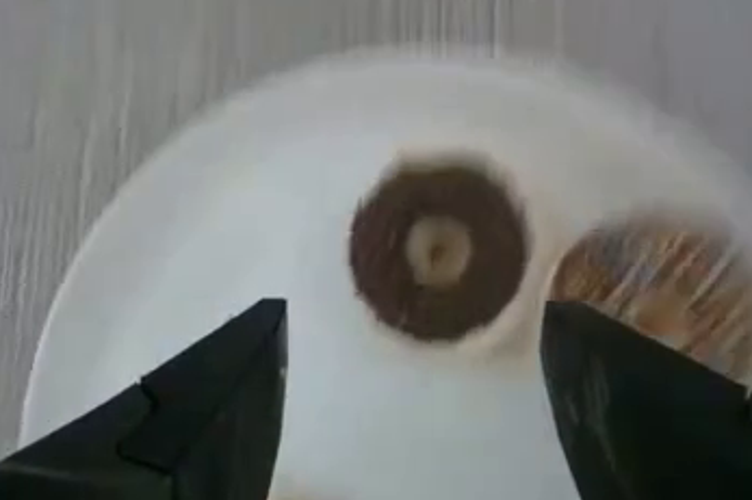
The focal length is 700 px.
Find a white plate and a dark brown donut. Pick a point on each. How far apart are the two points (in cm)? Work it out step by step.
White plate: at (196, 247), depth ≈ 19.1 cm
Dark brown donut: at (438, 252), depth ≈ 16.8 cm
Offset across the image ≈ 6.2 cm
Depth offset = 19.1 - 16.8 = 2.3 cm
Straight-line distance = sqrt(offset across the image^2 + depth offset^2) = sqrt(6.2^2 + 2.3^2) = 6.6 cm
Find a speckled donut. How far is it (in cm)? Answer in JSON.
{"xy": [664, 293], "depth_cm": 14.3}
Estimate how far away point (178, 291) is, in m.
0.19
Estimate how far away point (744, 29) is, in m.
0.17
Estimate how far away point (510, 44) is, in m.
0.18
